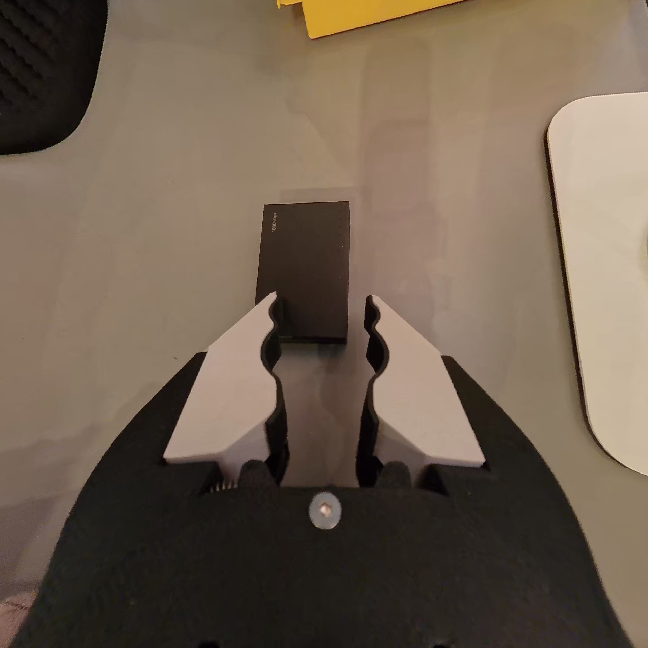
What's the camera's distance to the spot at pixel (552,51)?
7.5 in.
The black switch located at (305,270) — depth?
6.1 in.
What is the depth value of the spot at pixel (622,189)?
6.4 in.
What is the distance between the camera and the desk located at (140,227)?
7.9 in.
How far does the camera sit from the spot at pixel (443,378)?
3.3 in.
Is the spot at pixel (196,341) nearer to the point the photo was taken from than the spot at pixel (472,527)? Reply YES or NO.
NO.
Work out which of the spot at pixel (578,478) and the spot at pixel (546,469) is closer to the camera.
The spot at pixel (546,469).
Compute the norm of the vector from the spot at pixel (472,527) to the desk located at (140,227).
9.8 in.
